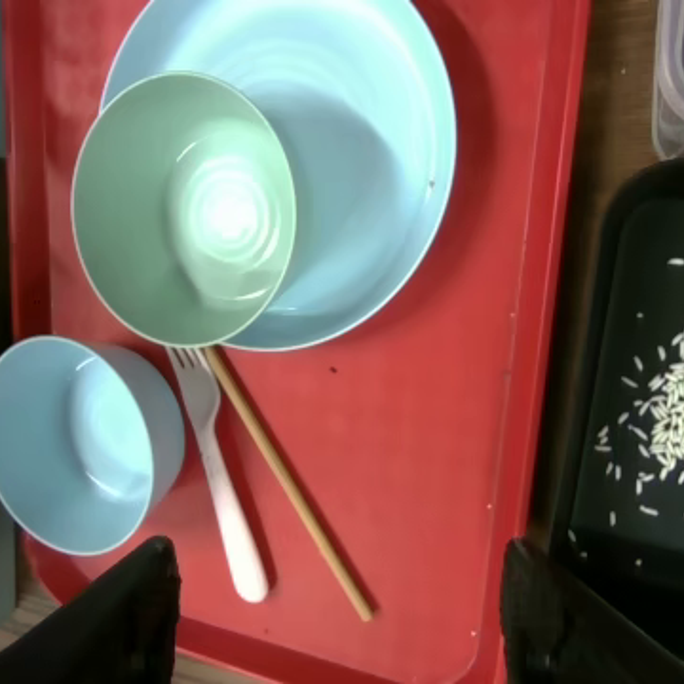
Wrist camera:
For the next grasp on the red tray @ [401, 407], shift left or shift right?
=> right
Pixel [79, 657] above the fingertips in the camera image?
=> no
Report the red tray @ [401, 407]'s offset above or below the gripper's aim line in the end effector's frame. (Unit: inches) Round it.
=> down 3 inches
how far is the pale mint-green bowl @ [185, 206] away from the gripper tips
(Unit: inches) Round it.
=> around 10 inches
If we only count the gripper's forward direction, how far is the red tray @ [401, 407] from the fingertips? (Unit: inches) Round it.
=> around 7 inches
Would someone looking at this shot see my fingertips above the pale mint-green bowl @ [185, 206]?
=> no
